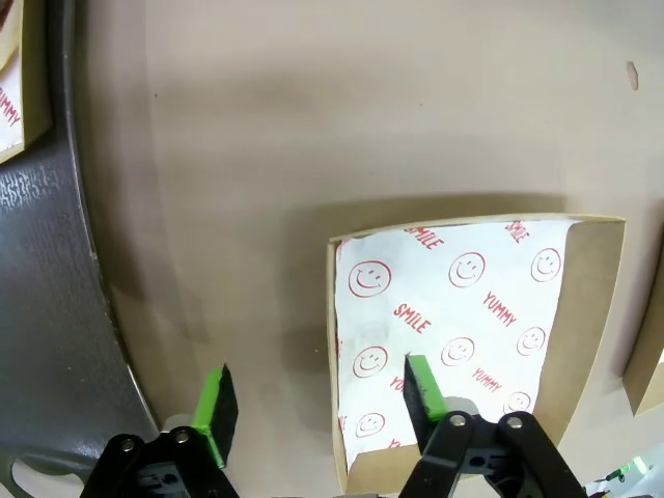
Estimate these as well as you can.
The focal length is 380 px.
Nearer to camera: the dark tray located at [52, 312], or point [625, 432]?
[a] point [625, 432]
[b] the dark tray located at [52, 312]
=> [b]
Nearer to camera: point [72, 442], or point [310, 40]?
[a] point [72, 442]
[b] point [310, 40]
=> [b]
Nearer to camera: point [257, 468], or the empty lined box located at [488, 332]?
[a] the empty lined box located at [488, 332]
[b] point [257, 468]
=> [a]
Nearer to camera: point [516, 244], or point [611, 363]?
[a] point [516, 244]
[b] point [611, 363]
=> [a]
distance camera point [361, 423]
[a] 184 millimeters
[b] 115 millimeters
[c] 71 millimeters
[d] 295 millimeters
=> [a]
